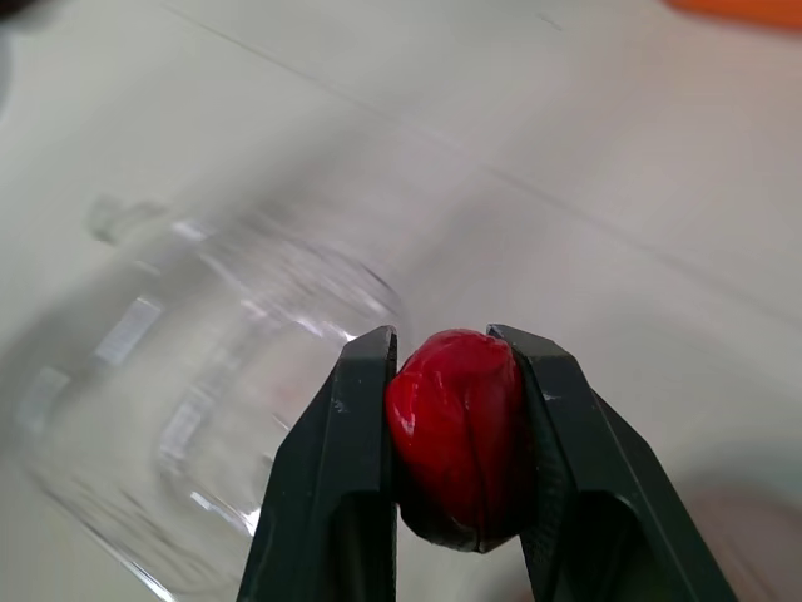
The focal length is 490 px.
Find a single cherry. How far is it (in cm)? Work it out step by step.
Position in the image: (454, 433)
Edges: (450, 330), (475, 550)
Size in pixels = sqrt((475 - 450)**2 + (550 - 330)**2) = 221 px
Actual size ~ 3.1 cm
Distance from the camera = focal length * actual size / size in pixels = 490 * 3.1 / 221 = 6.9 cm
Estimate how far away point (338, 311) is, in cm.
30.7
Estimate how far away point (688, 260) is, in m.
0.272
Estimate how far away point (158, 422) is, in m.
0.301
